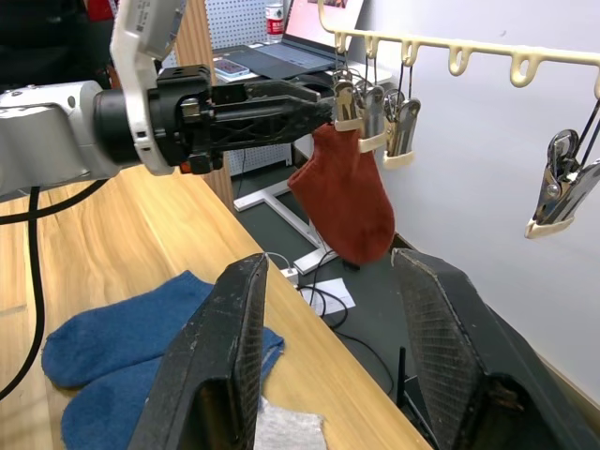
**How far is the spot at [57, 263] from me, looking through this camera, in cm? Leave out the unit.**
43.2

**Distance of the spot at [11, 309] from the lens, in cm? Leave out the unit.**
37.8

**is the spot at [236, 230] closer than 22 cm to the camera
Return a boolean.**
False

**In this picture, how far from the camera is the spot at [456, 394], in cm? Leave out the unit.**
6.6

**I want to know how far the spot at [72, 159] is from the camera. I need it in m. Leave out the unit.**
0.224

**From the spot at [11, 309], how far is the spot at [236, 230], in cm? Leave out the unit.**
25.6

